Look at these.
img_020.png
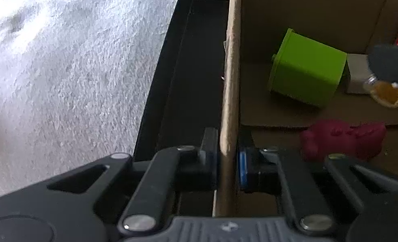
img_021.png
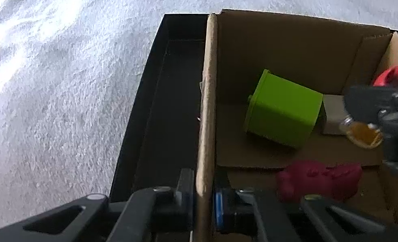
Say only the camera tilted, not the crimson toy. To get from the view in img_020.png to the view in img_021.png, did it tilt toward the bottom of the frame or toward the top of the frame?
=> Toward the top of the frame
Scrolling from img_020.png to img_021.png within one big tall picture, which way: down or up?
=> Up
